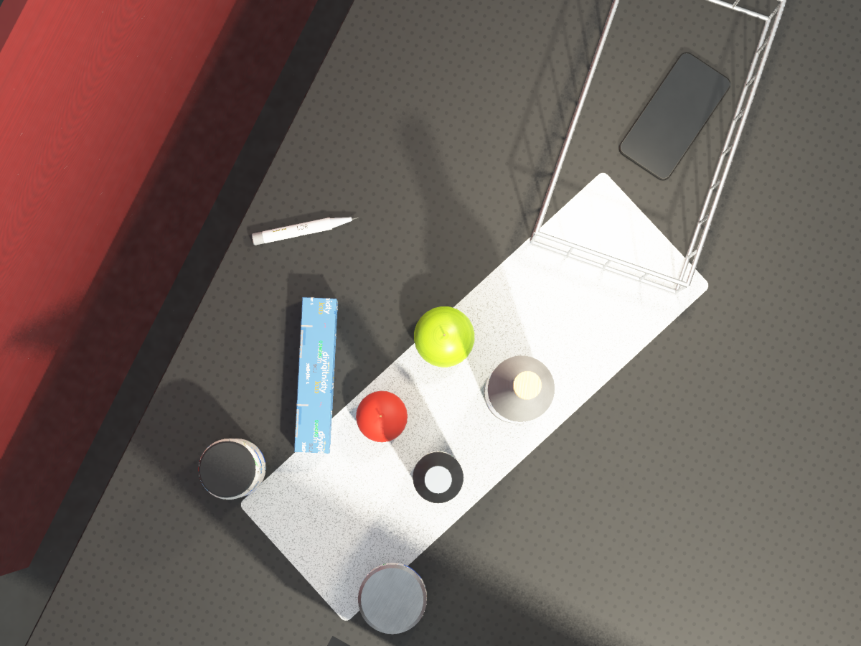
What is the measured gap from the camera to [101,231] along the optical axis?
2.109 meters

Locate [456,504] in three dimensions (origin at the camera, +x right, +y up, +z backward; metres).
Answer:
(0.033, -0.228, -1.984)

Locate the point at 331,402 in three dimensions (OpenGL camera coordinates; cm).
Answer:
(-12.4, -9.9, -197.6)

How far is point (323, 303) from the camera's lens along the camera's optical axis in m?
1.965

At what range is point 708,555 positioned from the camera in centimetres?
197.8

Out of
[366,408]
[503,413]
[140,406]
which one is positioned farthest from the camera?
[140,406]

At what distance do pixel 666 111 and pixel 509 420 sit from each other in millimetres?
458

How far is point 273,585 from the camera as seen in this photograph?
1.978 meters

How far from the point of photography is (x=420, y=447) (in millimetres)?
1989

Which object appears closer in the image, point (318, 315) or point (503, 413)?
point (503, 413)

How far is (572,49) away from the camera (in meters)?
2.026

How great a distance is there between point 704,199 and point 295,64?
0.978 m

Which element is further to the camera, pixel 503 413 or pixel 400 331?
pixel 400 331

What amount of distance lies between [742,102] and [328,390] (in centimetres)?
64.3

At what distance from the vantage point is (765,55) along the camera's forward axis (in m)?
1.926

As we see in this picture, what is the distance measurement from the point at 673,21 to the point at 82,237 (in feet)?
2.657

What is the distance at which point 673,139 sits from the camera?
2.008 metres

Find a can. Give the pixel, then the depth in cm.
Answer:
(392, 598), 194.1 cm
